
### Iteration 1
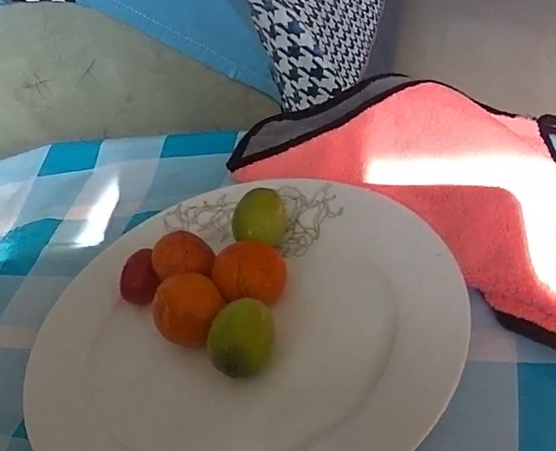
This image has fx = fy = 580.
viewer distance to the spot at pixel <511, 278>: 23.0 centimetres
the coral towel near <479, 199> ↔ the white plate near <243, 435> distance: 15.0 centimetres
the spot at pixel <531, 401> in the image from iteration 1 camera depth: 21.0 centimetres
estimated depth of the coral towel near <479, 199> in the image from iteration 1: 26.3 centimetres

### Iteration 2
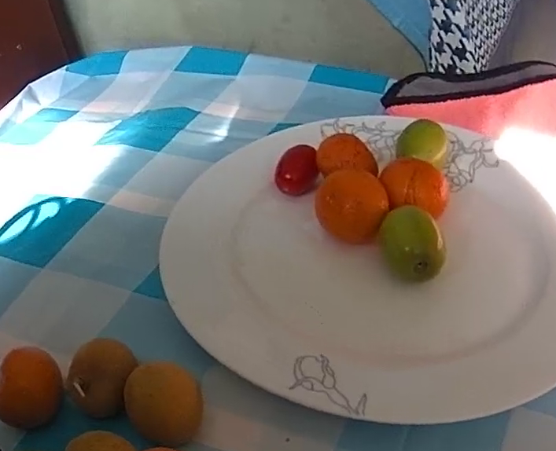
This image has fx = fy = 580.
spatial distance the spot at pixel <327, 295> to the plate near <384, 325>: 2.9 centimetres
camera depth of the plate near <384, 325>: 22.7 centimetres

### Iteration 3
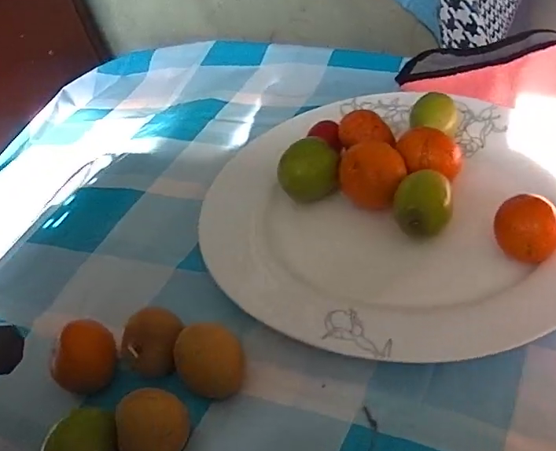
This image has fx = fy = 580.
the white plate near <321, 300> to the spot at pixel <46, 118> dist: 36.0 centimetres

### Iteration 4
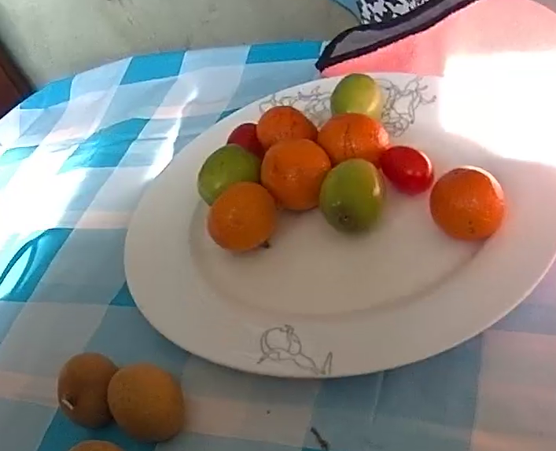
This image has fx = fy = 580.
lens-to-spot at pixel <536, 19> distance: 30.3 centimetres
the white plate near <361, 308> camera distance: 22.0 centimetres
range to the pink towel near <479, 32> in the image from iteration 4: 32.3 centimetres
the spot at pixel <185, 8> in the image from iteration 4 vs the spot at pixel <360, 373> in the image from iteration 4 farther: the spot at pixel <185, 8> in the image from iteration 4
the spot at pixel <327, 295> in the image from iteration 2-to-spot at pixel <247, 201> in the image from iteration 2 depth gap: 5.1 centimetres
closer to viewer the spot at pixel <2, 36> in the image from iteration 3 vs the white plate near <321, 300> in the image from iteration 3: the white plate near <321, 300> in the image from iteration 3
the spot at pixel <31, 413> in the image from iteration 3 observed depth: 23.5 centimetres
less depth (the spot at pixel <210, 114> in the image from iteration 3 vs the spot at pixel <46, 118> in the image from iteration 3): the spot at pixel <210, 114> in the image from iteration 3
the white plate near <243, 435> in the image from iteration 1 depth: 21.9 centimetres
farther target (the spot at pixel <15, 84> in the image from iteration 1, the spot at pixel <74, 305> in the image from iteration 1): the spot at pixel <15, 84> in the image from iteration 1
